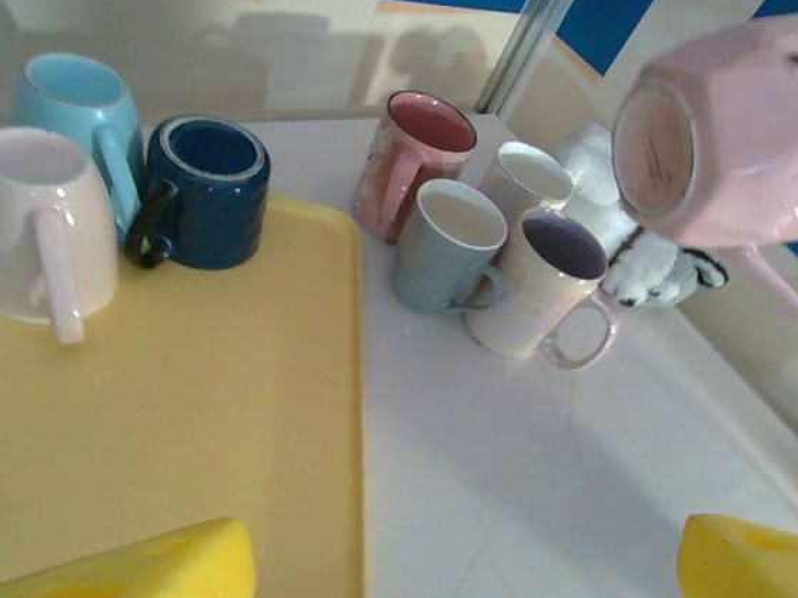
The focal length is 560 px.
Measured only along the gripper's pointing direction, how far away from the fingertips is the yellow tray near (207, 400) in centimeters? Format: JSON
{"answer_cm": 25.2}
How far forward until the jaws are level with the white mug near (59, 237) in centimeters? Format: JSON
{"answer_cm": 23.6}
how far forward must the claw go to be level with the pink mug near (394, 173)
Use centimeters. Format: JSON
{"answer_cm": 41.3}
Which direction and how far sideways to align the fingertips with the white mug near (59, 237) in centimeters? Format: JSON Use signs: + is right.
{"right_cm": -22.9}
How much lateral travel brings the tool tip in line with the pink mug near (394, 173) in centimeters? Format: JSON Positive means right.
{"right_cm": -5.7}
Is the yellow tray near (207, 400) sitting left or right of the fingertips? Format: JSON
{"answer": "left"}
